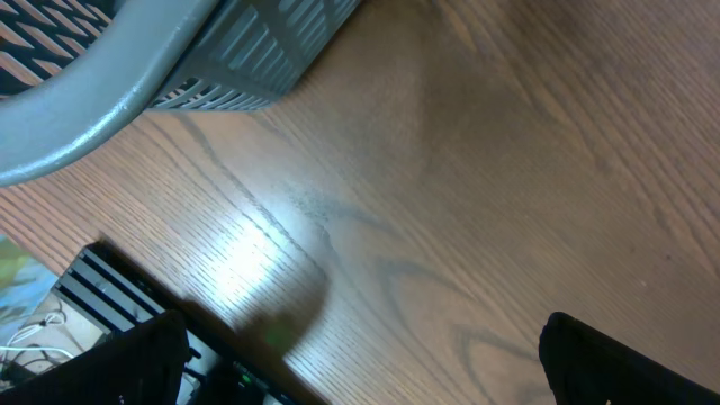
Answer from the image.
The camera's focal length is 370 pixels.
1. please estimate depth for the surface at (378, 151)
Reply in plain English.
365 millimetres from the camera.
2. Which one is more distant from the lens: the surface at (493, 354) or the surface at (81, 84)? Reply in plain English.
The surface at (493, 354) is farther.
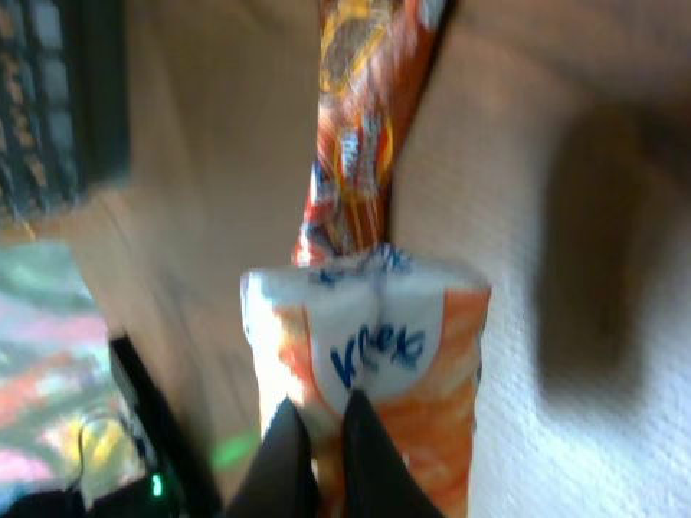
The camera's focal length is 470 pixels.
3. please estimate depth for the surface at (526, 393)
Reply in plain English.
145 millimetres from the camera.
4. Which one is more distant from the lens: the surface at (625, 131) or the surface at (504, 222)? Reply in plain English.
The surface at (504, 222) is farther.
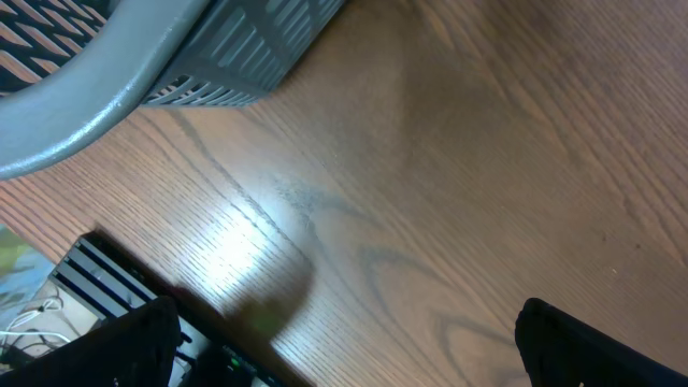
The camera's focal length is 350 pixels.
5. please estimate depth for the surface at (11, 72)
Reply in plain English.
168 millimetres from the camera.
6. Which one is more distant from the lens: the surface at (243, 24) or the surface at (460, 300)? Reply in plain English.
The surface at (460, 300) is farther.
